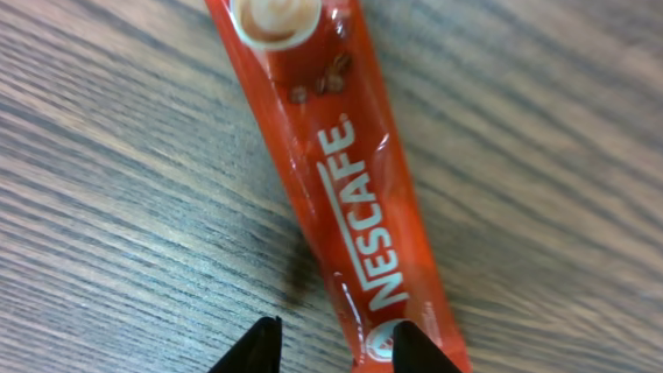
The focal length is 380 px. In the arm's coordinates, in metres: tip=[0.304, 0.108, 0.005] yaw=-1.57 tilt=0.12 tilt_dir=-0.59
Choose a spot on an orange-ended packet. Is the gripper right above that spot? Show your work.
Orange-ended packet: at (297, 42)
Where the gripper would land: (337, 323)
Error right in the picture ~ -0.008 m
Error up in the picture ~ 0.069 m
Picture right, in the arm's axes = (cos(yaw), sin(yaw)) = (cos(-1.57), sin(-1.57)) = (0.001, -1.000)
Picture up, in the arm's axes = (-sin(yaw), cos(yaw)) = (1.000, 0.001)
Move = error right * picture right + error up * picture up = -0.008 * (0.001, -1.000) + 0.069 * (1.000, 0.001) = (0.069, 0.008) m
Target = tip + move = (0.304, 0.108) + (0.069, 0.008) = (0.373, 0.116) m
Distance to move = sqrt(0.069**2 + 0.008**2) = 0.069 m
Lined up (within 0.02 m)? 0.069 >= 0.02, so no
